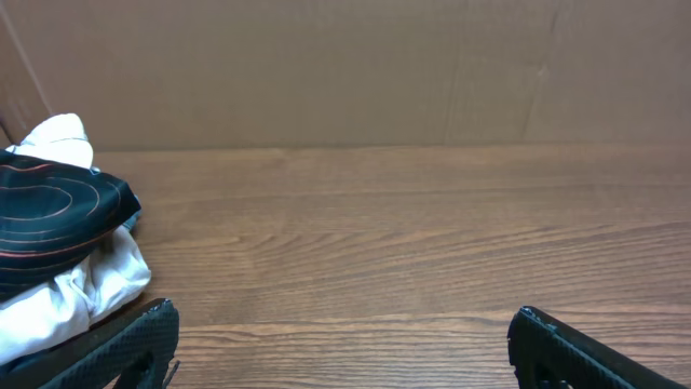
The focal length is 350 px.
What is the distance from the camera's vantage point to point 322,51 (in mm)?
540

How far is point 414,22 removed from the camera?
1.723 ft

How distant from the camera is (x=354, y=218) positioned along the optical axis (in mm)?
428

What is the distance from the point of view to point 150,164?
0.554 meters

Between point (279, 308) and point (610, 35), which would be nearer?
point (279, 308)

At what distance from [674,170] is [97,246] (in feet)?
2.511

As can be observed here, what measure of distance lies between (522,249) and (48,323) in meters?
0.417

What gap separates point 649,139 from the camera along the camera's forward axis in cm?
65.2

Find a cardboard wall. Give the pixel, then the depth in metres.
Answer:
[346,65], 0.554 metres

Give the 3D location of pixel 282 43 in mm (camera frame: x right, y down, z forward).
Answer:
(-99, -231, 532)

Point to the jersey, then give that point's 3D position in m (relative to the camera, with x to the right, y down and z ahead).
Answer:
[54, 220], at (-0.199, 0.017, 0.236)

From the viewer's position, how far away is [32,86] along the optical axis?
1.797 ft

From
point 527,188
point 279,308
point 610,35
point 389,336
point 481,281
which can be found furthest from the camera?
point 610,35

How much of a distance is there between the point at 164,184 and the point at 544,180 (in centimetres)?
55.2

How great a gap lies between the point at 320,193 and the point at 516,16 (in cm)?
40.2

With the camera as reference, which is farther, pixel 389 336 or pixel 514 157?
pixel 514 157

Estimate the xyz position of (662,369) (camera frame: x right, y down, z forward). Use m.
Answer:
(0.236, 0.130, 0.261)

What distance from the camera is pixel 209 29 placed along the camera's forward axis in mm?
516

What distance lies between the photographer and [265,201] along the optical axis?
46.2 cm
